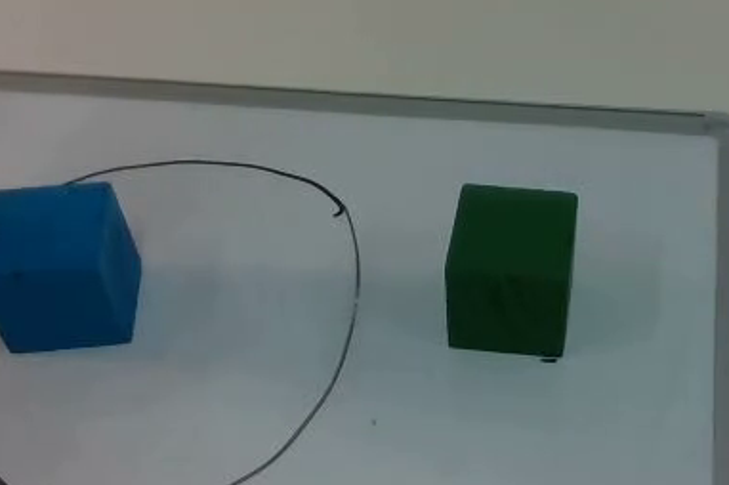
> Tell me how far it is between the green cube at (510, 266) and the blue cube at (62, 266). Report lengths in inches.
6.8in
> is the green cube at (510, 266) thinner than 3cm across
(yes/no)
no
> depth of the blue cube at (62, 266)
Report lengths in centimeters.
45.4cm
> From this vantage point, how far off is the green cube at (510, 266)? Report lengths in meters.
0.450m
